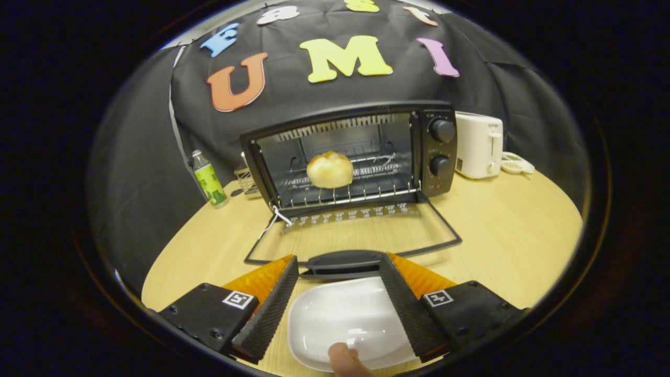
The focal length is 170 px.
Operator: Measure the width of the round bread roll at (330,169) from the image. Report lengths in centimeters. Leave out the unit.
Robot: 6.9
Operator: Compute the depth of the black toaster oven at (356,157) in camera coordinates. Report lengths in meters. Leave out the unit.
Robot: 0.431
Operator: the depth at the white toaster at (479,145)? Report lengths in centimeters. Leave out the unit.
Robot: 24.3
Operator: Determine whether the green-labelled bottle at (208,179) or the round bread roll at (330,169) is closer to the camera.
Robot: round bread roll
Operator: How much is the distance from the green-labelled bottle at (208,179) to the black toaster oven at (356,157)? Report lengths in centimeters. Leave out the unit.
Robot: 42.0
